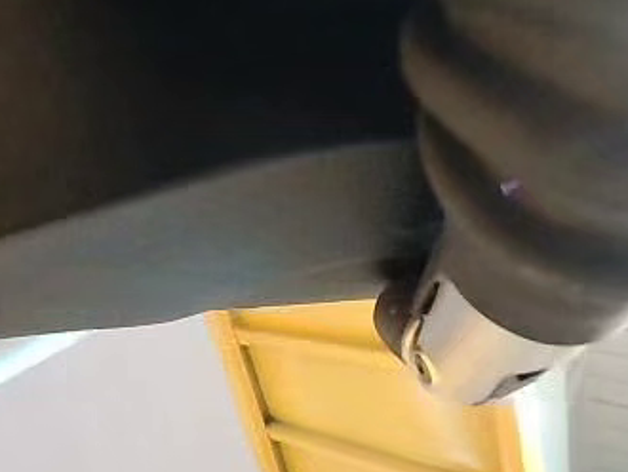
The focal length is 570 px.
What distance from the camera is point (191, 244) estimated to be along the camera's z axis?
8.3cm

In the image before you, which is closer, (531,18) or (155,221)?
(531,18)

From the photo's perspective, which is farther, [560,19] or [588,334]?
[588,334]

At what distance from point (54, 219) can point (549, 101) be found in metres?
0.055

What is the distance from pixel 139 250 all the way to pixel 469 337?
5.1 centimetres

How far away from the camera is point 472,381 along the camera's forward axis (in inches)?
3.80

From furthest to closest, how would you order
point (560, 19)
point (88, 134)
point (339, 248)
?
point (339, 248)
point (88, 134)
point (560, 19)

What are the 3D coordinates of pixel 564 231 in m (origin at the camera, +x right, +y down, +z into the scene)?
(0.026, -0.001, 0.060)

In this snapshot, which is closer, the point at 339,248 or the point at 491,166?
the point at 491,166

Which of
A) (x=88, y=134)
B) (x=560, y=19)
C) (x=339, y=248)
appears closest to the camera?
(x=560, y=19)

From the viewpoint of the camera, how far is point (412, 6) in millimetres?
65

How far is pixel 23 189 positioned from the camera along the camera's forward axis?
0.068m

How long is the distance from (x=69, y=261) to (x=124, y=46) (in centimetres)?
2.9

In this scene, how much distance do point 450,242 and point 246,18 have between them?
3.9cm

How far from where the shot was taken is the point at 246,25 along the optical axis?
0.071 m

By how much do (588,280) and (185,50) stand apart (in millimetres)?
54

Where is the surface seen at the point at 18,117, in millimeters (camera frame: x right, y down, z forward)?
(-35, -14, 69)

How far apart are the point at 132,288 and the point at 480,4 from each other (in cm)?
6.7

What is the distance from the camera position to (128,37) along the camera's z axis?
7.0 cm

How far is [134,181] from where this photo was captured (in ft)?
0.223

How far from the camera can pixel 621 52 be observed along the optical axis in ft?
0.157

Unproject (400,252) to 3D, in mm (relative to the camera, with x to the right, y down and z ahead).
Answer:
(15, 3, 99)

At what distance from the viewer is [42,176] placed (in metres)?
0.068
